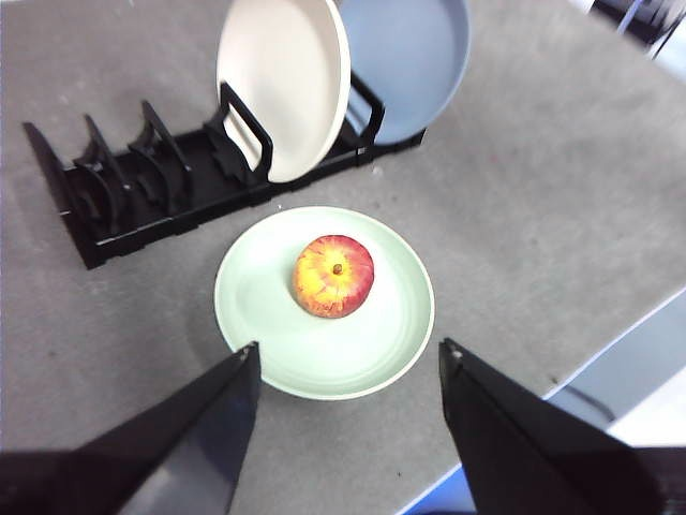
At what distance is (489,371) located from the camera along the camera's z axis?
10.9 cm

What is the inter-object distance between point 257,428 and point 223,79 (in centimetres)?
36.3

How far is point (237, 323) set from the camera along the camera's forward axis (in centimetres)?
42.6

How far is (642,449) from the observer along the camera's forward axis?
5.7cm

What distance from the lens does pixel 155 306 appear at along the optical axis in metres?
0.435

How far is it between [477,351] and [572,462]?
0.403m

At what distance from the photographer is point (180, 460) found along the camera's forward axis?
0.272 feet

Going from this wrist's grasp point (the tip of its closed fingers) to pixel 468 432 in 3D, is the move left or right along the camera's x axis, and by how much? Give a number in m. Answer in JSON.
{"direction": "right", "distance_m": 0.026}

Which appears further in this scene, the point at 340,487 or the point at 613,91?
the point at 613,91

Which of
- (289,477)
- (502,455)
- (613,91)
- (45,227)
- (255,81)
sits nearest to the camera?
(502,455)

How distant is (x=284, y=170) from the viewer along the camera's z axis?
495 millimetres

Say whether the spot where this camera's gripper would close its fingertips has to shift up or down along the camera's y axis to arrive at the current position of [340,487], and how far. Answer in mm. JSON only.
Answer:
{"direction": "down", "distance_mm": 149}

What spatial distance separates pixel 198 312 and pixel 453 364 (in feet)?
1.184

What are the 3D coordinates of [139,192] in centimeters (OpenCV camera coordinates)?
(-21.1, -6.5, 48.7)

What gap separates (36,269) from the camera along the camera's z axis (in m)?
0.436

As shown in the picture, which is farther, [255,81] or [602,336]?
[255,81]

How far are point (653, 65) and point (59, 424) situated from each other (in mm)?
964

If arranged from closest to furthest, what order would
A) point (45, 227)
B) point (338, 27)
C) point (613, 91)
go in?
point (338, 27), point (45, 227), point (613, 91)

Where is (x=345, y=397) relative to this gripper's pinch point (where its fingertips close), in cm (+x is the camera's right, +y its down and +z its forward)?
(-0.4, 8.5, 25.6)

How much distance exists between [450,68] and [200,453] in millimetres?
500

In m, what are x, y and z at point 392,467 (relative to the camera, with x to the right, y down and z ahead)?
(0.033, 0.166, 0.388)

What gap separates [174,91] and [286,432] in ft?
1.421

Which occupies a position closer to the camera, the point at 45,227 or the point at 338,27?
the point at 338,27

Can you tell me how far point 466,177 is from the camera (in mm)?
593

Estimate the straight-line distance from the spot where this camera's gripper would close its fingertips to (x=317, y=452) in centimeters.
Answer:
28.4

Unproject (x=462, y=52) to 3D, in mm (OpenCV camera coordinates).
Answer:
(114, -210, 499)

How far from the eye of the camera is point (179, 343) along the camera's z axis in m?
0.419
